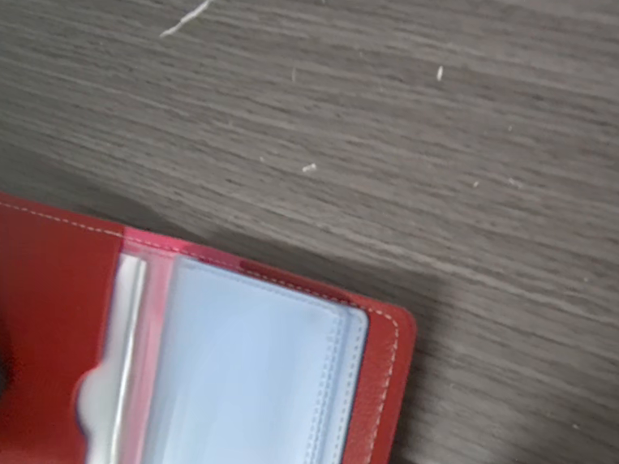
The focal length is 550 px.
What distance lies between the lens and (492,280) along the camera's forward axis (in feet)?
0.41

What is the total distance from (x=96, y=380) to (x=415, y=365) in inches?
3.34

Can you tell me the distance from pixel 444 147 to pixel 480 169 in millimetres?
11

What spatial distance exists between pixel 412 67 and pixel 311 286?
57 mm

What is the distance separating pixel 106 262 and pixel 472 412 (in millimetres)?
102

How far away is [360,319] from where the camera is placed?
120 mm

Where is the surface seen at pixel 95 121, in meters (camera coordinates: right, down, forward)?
(-0.063, -0.031, 0.204)

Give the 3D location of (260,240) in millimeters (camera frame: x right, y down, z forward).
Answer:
(-12, 3, 163)

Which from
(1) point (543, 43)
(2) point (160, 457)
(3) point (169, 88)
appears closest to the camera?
(1) point (543, 43)

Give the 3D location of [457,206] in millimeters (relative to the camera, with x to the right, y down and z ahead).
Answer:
(36, -6, 131)

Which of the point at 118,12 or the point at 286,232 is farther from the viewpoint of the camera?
the point at 118,12

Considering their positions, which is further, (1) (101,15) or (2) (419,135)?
(1) (101,15)

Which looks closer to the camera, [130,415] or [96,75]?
[130,415]

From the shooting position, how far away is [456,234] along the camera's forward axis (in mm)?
130

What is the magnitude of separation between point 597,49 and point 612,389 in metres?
0.07

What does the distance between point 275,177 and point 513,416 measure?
0.290 ft

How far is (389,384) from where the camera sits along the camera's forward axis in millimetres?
117

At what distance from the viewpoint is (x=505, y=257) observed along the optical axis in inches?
4.83

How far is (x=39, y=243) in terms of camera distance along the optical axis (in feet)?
0.57

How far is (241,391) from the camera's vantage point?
0.13 metres

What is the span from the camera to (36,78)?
221 millimetres

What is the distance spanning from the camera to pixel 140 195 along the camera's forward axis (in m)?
0.19

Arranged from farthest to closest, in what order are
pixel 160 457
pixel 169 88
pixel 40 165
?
pixel 40 165 → pixel 169 88 → pixel 160 457
